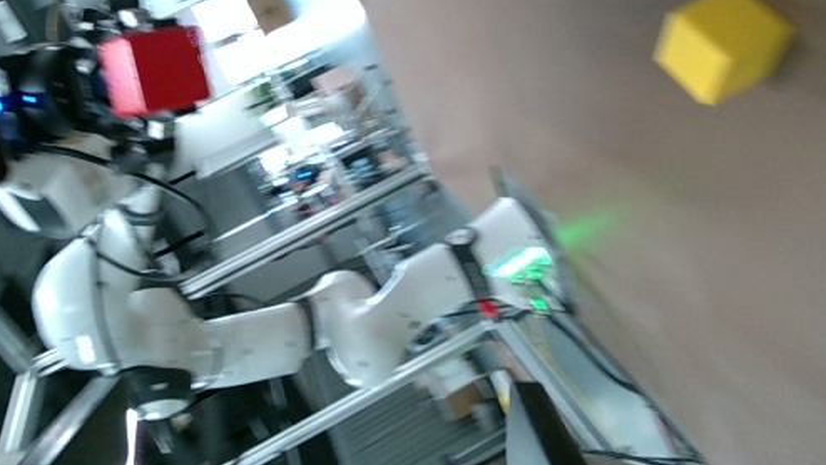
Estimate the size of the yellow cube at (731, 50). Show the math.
True size ≈ 6.8 cm
Edges: (685, 5), (760, 79)
Size in pixels = √((760 − 685)² + (79 − 5)²) = 105 px
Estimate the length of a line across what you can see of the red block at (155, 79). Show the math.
True size ≈ 4.1 cm
Edges: (147, 33), (161, 110)
Size in pixels = √((161 − 147)² + (110 − 33)²) = 78 px
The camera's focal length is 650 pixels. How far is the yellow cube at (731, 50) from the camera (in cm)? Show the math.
Depth = focal length × true size ÷ size in pixels = 650 × 6.8 ÷ 105 = 42.1 cm
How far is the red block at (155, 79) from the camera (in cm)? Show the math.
Depth = focal length × true size ÷ size in pixels = 650 × 4.1 ÷ 78 = 34.2 cm
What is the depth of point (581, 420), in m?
1.21
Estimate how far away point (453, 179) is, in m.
1.49
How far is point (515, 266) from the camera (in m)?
1.06
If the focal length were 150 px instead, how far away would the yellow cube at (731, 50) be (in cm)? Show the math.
Depth = focal length × true size ÷ size in pixels = 150 × 6.8 ÷ 105 = 9.7 cm
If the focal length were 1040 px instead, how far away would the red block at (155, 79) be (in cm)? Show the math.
Depth = focal length × true size ÷ size in pixels = 1040 × 4.1 ÷ 78 = 54.7 cm
